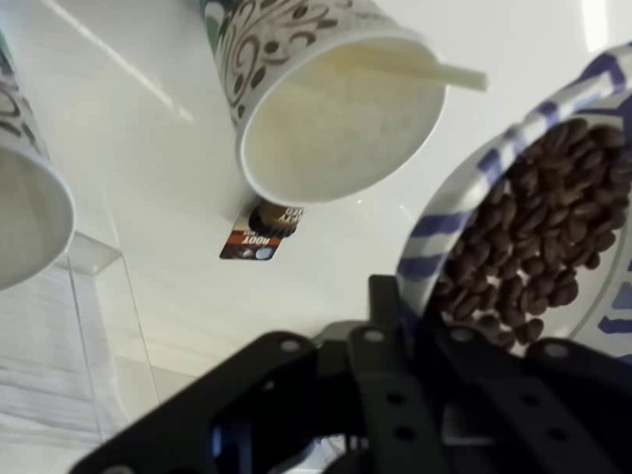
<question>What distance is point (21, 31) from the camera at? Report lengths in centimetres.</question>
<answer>26.2</answer>
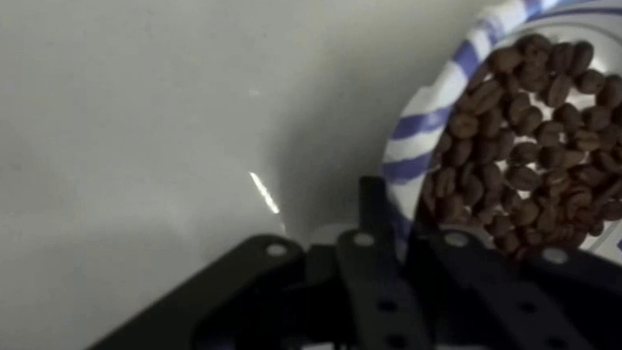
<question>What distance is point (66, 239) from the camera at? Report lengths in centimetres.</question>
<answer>15.1</answer>
